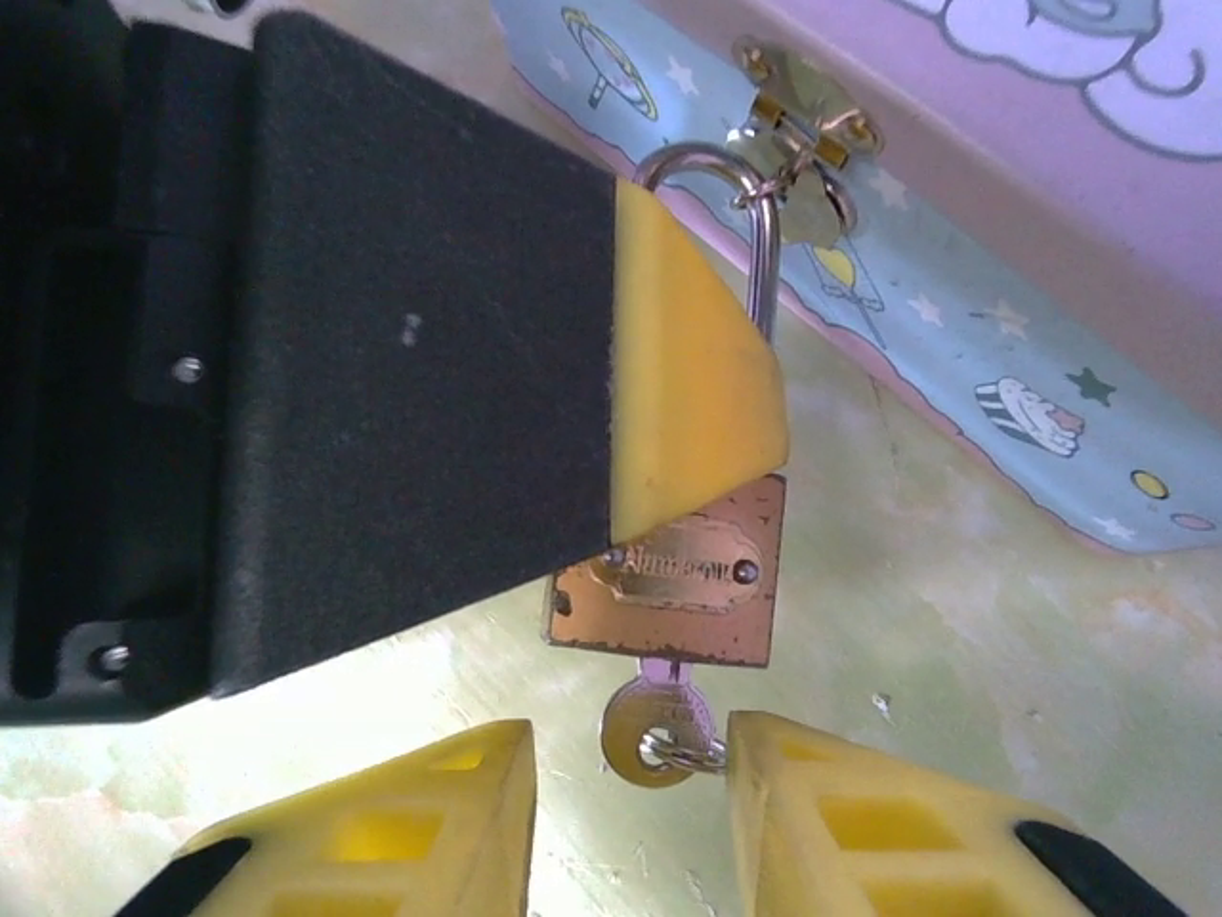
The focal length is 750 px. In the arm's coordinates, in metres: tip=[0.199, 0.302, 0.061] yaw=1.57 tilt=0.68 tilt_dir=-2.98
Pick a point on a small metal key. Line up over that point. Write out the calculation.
Small metal key: at (652, 734)
Spot straight below the gripper: (631, 749)
Error right in the image: about 0.002 m
Error up in the image: about 0.001 m
Image right, in the arm's axes = (cos(yaw), sin(yaw)) = (cos(1.57), sin(1.57)) = (0.001, 1.000)
Image up, in the arm's axes = (-sin(yaw), cos(yaw)) = (-1.000, 0.001)
Move = error right * image right + error up * image up = 0.002 * (0.001, 1.000) + 0.001 * (-1.000, 0.001) = (-0.001, 0.002) m
New position = tip + move = (0.199, 0.302) + (-0.001, 0.002) = (0.198, 0.304) m
Distance to move = sqrt((-0.001)^2 + 0.002^2) = 0.002 m
Already lined up (within 0.02 m)? 0.002 < 0.02, so yes
